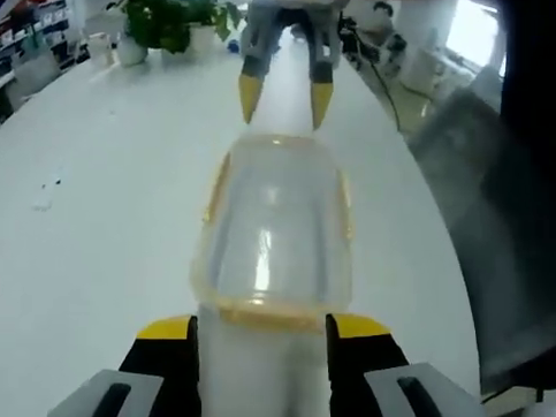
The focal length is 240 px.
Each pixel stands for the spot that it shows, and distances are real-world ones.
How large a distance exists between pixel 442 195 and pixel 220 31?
0.790 meters

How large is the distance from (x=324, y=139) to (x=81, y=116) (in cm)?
52.2

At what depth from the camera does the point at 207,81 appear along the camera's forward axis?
0.511 m

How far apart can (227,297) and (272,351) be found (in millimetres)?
64

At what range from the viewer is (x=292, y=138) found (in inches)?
14.98

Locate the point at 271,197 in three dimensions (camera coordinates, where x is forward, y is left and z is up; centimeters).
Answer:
(29.4, 0.8, 1.3)

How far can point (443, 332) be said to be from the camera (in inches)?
7.88

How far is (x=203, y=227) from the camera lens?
0.252 m

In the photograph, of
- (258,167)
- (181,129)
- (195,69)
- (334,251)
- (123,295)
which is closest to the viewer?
(123,295)

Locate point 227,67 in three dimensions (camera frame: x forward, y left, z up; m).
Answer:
(0.589, 0.136, 0.393)

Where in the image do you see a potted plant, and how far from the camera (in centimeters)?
(157, 12), 43.1 centimeters

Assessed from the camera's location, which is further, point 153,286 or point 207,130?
point 207,130

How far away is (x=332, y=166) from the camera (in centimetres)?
34.8

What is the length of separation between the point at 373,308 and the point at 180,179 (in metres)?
0.273

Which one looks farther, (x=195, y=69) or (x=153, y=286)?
(x=195, y=69)

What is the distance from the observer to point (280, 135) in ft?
1.259

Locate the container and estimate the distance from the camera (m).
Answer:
(272, 230), 0.264 m

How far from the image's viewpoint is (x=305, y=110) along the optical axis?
45.4cm

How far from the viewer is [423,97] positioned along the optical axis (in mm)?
3085
